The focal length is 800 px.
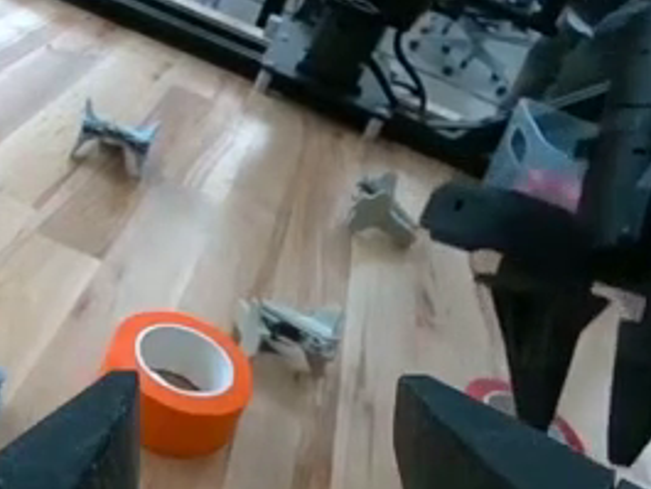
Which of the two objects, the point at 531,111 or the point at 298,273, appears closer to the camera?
the point at 298,273

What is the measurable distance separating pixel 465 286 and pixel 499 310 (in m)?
0.17

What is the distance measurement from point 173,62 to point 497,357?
39.8cm

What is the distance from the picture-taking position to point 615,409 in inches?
16.14

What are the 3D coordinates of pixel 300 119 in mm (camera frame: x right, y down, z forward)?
(-25, -111, 722)

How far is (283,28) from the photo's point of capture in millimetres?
806

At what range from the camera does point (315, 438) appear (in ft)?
1.17

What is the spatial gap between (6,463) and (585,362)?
51.4 centimetres

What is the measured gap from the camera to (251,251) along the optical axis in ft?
1.56

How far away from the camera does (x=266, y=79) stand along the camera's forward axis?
0.75m

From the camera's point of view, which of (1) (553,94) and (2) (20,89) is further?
(1) (553,94)

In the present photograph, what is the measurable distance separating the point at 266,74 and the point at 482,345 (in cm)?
36.5

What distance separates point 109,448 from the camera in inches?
3.15

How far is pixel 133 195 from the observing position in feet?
1.56

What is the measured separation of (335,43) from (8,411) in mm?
529

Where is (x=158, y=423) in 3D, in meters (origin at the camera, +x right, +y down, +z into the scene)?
(-0.065, 0.069, 0.298)

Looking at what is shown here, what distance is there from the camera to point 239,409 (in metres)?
0.32

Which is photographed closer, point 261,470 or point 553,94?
point 261,470

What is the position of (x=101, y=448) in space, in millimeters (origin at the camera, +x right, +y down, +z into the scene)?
(-23, 21, 77)

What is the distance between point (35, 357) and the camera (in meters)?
0.32

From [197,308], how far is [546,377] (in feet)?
0.55

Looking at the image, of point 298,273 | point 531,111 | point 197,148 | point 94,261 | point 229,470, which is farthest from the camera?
point 531,111

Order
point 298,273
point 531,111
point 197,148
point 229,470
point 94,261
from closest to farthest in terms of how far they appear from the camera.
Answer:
point 229,470
point 94,261
point 298,273
point 197,148
point 531,111
